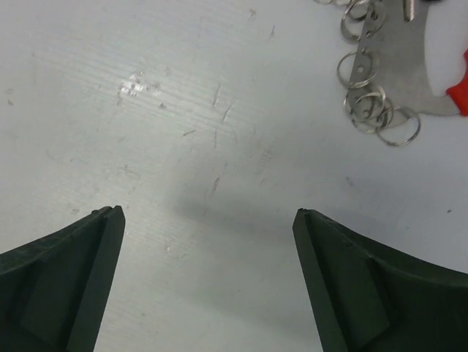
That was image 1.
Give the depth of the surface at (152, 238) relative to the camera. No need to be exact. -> ~22 cm
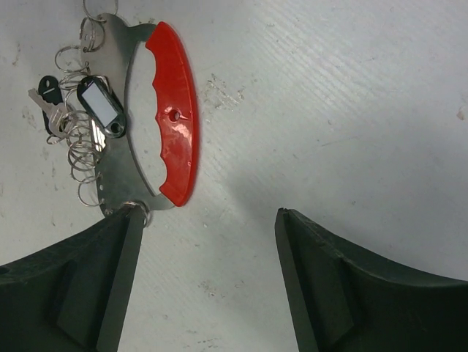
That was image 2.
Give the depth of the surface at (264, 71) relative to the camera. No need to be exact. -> ~18 cm
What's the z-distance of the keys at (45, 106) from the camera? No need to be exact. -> ~25 cm
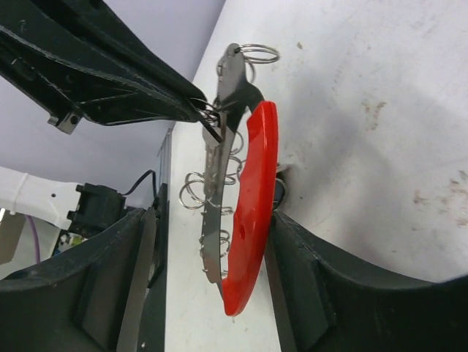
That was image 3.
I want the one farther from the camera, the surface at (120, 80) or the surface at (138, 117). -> the surface at (138, 117)
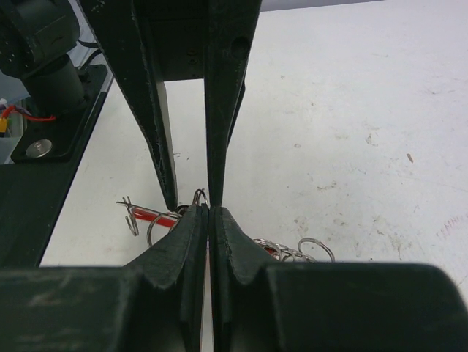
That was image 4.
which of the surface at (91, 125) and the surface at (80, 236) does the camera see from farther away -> the surface at (91, 125)
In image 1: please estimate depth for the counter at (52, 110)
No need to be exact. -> ~21 cm
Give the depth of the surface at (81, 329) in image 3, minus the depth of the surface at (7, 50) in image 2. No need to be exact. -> -19 cm
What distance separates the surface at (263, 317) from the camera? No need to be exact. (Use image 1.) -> ~22 cm
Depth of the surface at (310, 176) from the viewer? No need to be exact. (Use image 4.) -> ~31 cm
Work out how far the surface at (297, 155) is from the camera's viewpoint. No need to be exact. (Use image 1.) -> ~21 cm
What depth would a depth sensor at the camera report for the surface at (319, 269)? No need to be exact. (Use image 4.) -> ~3 cm
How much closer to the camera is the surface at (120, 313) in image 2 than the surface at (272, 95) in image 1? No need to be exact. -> 8 cm
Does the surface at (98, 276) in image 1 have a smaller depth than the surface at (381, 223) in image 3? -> yes
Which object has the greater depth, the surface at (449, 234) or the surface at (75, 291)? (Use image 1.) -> the surface at (449, 234)
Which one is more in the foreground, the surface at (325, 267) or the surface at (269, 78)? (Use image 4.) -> the surface at (325, 267)
